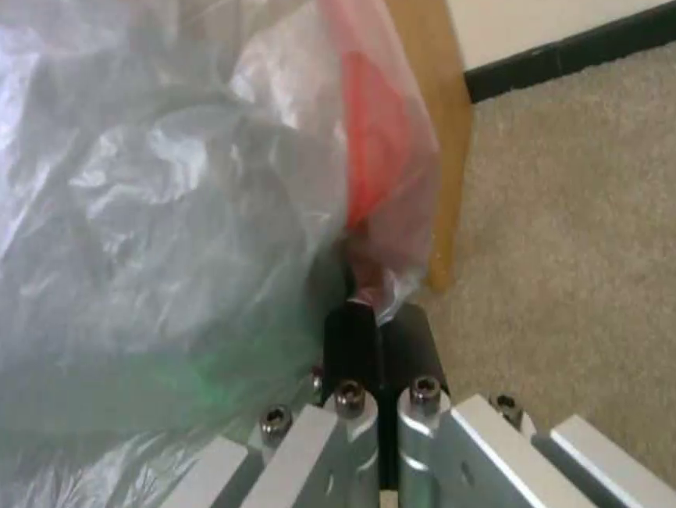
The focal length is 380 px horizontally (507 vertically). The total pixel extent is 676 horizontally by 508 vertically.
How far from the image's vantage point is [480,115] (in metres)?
0.718

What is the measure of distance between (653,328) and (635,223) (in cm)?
11.2

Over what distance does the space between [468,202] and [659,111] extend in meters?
0.277

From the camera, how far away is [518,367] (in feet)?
1.627

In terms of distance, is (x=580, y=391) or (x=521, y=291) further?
(x=521, y=291)

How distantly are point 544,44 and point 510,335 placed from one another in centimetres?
40.1

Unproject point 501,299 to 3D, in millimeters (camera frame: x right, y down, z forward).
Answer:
(237, 50, 544)

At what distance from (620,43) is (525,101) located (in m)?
0.147

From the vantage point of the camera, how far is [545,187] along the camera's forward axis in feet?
1.899

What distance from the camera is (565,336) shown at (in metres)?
0.479

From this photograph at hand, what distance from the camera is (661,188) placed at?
487 mm

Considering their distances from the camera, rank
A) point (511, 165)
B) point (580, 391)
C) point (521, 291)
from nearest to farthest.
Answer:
point (580, 391) < point (521, 291) < point (511, 165)

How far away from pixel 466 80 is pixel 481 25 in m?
0.079

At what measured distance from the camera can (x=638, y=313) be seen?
445 millimetres

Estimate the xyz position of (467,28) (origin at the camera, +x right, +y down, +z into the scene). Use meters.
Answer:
(0.234, -0.306, 0.682)

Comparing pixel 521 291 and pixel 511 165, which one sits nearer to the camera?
pixel 521 291

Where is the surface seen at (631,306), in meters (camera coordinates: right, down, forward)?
(0.359, 0.048, 0.452)

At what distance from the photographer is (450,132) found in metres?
0.647

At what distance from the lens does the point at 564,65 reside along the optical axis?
64.1 cm

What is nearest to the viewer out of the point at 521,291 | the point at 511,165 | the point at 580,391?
the point at 580,391

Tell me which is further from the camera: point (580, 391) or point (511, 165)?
point (511, 165)

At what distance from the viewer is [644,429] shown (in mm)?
402

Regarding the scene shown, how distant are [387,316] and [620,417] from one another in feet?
1.422
